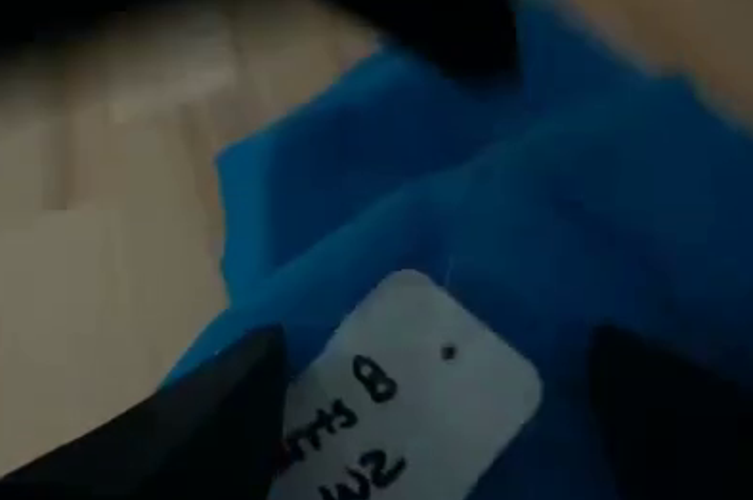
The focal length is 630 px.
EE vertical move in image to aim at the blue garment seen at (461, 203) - Up
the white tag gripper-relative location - Left by 0.4 cm, down by 0.9 cm and back by 0.4 cm
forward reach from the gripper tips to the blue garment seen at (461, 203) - 2.2 cm
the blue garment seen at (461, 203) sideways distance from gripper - Right by 0.6 cm
